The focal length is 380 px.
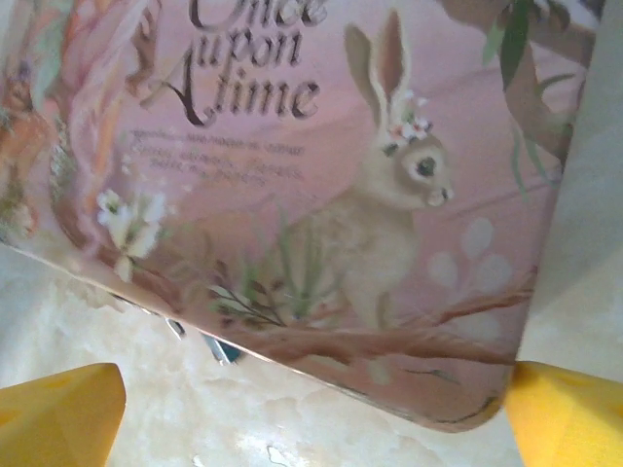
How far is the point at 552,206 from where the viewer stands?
0.082 metres

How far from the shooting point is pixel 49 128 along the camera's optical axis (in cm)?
16.2

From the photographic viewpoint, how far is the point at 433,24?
0.313ft

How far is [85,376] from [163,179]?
2.71 inches

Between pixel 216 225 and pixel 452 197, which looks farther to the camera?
pixel 216 225

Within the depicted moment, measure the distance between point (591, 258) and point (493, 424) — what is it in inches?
2.97

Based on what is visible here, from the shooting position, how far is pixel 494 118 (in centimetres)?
8.8

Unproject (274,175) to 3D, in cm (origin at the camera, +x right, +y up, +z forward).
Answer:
(-1.1, 1.8, 11.1)

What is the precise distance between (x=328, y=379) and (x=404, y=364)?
2.0 cm

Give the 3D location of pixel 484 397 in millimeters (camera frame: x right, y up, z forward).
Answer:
(38, -35, 84)

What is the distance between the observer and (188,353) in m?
0.223

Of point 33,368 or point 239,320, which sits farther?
point 33,368

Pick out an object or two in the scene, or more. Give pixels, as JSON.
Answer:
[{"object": "padlock", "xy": [224, 348]}]

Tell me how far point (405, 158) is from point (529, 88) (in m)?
0.031

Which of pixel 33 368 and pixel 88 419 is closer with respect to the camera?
pixel 88 419

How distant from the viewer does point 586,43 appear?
0.083 metres

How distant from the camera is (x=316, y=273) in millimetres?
102

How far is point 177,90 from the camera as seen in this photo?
0.428 ft
